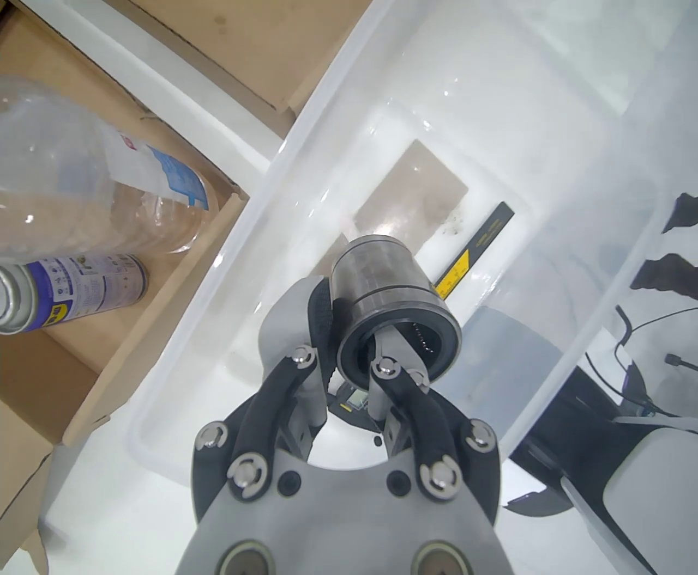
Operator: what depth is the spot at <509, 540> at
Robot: Approx. 803 mm.
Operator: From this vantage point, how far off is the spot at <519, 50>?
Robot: Approx. 204 mm.
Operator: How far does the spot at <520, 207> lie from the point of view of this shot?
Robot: Approx. 224 mm.
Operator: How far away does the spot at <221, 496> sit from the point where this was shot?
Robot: Approx. 57 mm.
